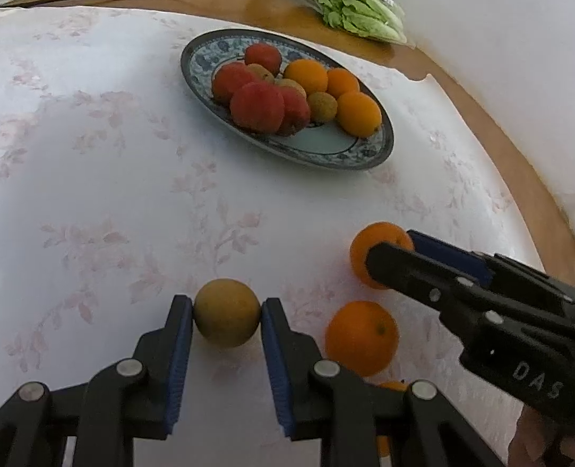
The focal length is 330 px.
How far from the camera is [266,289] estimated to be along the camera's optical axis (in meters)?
0.15

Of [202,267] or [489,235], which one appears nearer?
[202,267]

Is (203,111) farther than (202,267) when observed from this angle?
Yes

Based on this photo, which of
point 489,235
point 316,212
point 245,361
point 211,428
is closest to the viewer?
point 211,428

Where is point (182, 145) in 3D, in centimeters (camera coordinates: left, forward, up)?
(6.0, 17.8, 5.2)

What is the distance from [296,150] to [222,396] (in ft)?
0.50

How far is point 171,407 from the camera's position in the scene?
6.9 centimetres

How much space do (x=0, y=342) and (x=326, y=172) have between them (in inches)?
8.26

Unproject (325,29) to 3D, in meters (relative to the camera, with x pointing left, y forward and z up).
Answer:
(-0.071, 0.416, 0.300)

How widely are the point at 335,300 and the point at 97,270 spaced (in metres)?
0.12

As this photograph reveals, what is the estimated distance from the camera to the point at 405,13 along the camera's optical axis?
1.916 feet

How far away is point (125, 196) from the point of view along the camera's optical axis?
0.479 ft

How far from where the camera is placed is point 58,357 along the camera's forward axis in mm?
98

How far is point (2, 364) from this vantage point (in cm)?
8.4

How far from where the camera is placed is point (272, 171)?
197mm

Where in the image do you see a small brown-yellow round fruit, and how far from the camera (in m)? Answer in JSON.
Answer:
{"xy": [228, 311], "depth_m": 0.111}

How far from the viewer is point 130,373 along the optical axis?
70mm

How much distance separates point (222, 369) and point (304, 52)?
0.29 meters
